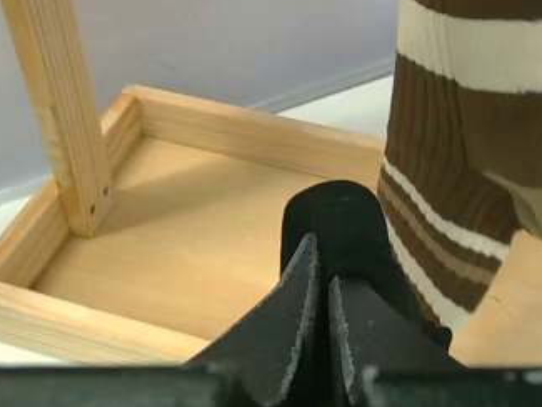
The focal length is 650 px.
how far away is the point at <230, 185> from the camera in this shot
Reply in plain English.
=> The camera is 56.8 cm from the point at <230, 185>.
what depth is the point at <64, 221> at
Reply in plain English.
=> 51.6 cm, roughly.
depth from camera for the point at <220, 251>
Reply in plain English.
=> 52.0 cm, roughly.
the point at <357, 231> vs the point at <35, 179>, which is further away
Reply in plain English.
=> I'd go with the point at <35, 179>.
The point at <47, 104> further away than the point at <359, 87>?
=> No.
